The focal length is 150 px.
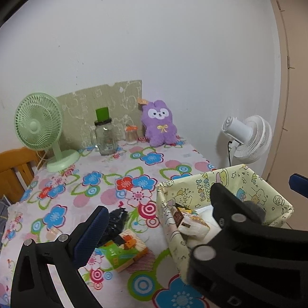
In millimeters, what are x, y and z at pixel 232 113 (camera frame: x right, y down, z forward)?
(481, -262, 797)

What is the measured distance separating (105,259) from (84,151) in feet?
1.768

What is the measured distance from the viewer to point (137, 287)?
156 millimetres

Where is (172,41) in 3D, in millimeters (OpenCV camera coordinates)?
(71, -551, 545)

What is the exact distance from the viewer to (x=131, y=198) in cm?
35.1

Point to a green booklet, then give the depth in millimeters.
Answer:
(125, 251), 198 millimeters

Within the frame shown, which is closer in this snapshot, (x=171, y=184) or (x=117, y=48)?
(x=171, y=184)

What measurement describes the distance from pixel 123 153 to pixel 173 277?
1.570ft

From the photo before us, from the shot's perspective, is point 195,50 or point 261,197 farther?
point 195,50

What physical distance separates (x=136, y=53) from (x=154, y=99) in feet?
0.814

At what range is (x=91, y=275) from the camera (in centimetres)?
17.1

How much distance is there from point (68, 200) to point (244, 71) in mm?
1082

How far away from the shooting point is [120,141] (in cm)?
69.6

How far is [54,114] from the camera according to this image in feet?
1.299

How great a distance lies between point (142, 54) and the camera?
0.557 meters

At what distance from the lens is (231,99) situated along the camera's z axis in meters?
0.750

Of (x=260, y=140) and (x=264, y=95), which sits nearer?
(x=260, y=140)

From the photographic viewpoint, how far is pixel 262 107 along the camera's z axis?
82.2 cm
